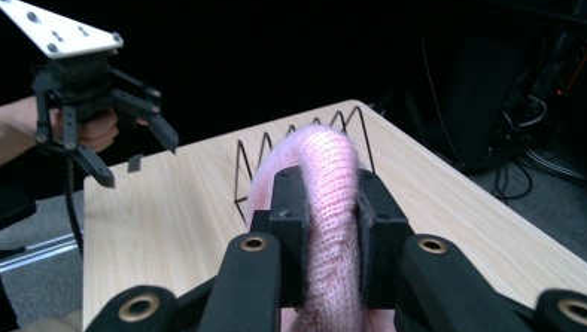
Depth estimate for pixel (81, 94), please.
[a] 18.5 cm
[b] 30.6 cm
[b] 30.6 cm
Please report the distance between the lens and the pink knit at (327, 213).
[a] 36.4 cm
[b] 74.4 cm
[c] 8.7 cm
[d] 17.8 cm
[c] 8.7 cm
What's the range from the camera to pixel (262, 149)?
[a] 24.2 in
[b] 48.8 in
[a] 24.2 in
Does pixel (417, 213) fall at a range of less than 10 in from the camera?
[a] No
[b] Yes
[a] No
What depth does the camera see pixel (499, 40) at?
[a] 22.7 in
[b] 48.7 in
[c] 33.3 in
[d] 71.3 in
[b] 48.7 in
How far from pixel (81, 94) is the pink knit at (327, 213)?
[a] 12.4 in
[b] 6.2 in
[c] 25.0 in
[a] 12.4 in
